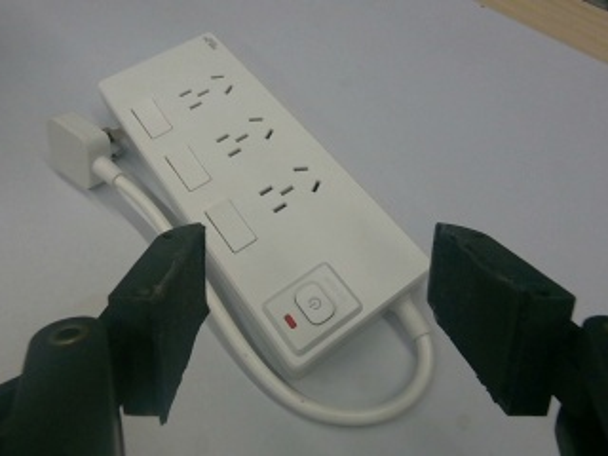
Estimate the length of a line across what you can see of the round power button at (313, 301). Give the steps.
True span ≈ 1.9 cm
Edges: (302, 287), (327, 320)
Span in the image = √((327 - 302)² + (320 - 287)²) = 41 px
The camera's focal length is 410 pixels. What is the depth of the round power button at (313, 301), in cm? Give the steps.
Distance = focal length · true span / span in the image = 410 · 1.9 / 41 = 19.0 cm
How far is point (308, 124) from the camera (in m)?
0.269
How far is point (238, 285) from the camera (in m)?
0.193
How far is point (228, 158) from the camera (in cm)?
22.8
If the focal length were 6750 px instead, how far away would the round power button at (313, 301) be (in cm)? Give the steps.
Distance = focal length · true span / span in the image = 6750 · 1.9 / 41 = 312.8 cm
